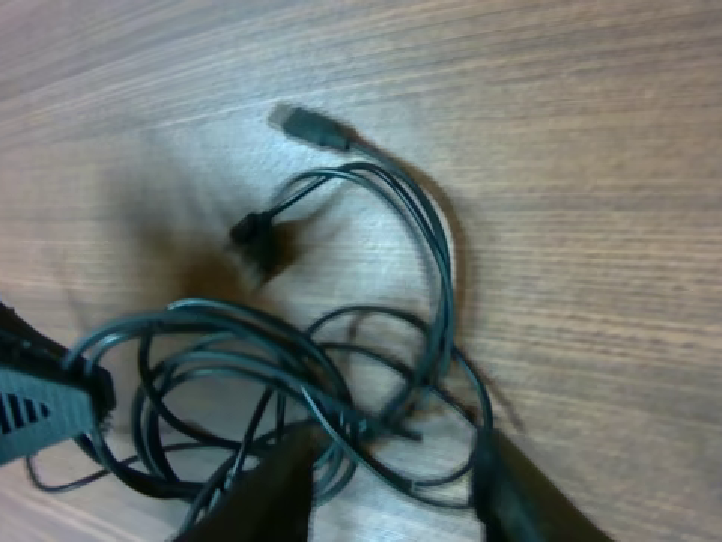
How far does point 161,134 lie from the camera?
283 mm

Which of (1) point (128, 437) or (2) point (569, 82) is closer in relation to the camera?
(2) point (569, 82)

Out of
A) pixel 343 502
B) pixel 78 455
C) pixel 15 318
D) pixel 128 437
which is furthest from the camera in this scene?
pixel 78 455

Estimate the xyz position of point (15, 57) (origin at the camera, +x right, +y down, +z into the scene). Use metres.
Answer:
(-0.240, -0.149, 0.359)

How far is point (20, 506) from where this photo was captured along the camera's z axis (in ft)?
1.169

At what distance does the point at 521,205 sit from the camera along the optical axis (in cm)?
18.2

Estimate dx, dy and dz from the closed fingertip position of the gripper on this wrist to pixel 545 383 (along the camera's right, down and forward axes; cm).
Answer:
(6.2, 0.8, 8.3)

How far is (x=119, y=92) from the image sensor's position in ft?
0.989

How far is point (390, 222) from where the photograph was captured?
211 millimetres

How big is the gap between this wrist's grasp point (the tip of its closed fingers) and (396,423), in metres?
0.119

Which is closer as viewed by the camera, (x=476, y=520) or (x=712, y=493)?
(x=712, y=493)

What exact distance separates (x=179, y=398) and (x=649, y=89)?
0.266m

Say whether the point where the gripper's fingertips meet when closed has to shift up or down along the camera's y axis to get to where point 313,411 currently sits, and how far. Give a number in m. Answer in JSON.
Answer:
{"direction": "down", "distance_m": 0.025}

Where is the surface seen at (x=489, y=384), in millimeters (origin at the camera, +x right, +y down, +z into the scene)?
(51, 45, 189)

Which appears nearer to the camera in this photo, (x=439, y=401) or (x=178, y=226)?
(x=439, y=401)

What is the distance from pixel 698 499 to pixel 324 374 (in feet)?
0.491

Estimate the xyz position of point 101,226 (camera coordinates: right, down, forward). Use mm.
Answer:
(-158, -27, 311)

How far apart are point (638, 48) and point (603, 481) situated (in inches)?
6.04

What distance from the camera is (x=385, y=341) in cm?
21.2

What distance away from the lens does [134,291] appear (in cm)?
29.5

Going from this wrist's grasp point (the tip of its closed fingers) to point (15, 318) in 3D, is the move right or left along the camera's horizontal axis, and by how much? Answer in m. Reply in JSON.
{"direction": "left", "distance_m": 0.131}

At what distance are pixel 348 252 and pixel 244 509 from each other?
0.536ft

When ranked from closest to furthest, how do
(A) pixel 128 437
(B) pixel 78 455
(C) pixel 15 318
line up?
(C) pixel 15 318
(A) pixel 128 437
(B) pixel 78 455

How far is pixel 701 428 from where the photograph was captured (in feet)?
0.500

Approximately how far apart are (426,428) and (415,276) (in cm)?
6.4

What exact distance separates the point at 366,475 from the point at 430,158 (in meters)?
0.141

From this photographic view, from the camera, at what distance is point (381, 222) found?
213 millimetres
